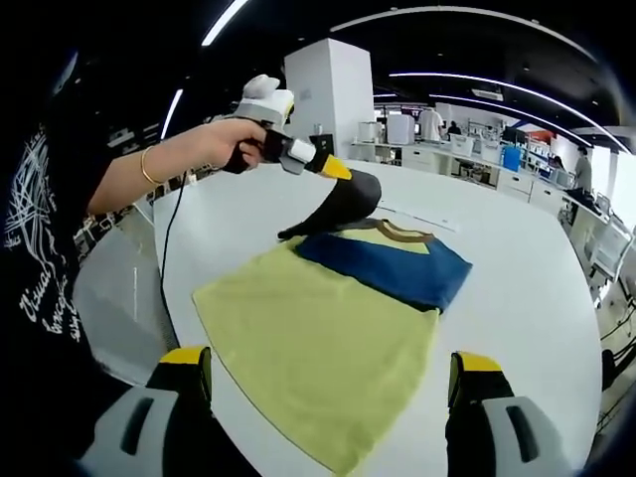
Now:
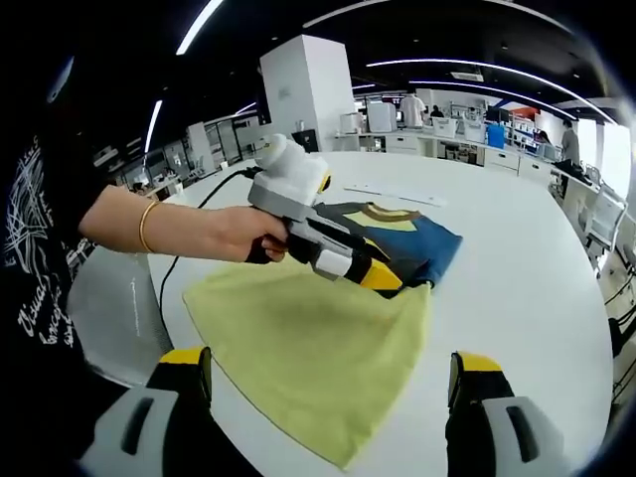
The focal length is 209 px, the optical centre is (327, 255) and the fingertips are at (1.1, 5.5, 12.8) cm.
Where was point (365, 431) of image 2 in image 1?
[367, 444]
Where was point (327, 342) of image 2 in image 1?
[334, 355]
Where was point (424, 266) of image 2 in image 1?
[434, 292]
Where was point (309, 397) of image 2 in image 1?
[314, 408]
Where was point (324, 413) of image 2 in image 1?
[327, 424]
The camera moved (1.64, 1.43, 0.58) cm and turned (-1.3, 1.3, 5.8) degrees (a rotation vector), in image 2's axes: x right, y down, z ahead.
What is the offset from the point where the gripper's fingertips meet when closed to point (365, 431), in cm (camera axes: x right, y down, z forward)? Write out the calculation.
In image 1: (367, 444)
Lens distortion: too large to triangulate
Estimated depth ≈ 13.1 cm
Right of the camera ≈ 3.2 cm
Down from the camera ≈ 15.3 cm
Offset = (right, down, depth) − fingertips = (3.2, 15.3, 13.1) − (1.1, 5.5, 12.8) = (2.1, 9.8, 0.3) cm
Is that point where the fingertips would close? no
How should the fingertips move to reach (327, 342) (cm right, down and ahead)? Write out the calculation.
In image 1: (334, 355)
Lens distortion: too large to triangulate
Estimated depth ≈ 21.7 cm
Right of the camera ≈ -0.1 cm
Down from the camera ≈ 9.6 cm
Offset = (right, down, depth) − fingertips = (-0.1, 9.6, 21.7) − (1.1, 5.5, 12.8) = (-1.2, 4.1, 8.9) cm
Is that point where the fingertips would close? no
